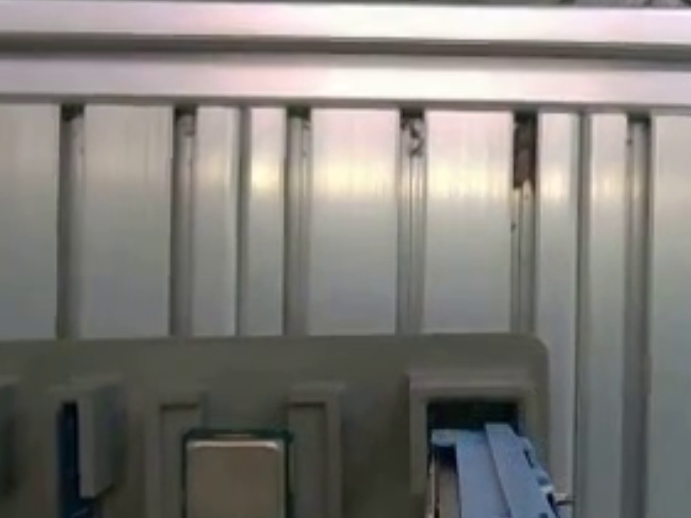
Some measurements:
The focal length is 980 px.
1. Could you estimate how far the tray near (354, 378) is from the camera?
That's 13.2 in.
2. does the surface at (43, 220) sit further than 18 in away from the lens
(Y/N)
N
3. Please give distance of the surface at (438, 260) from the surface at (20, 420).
Around 6.0 in.
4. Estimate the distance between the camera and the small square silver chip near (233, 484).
It's roughly 12.8 in from the lens.
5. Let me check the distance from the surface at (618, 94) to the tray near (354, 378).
approx 5.3 in
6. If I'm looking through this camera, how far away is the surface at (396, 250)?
13.6 in.
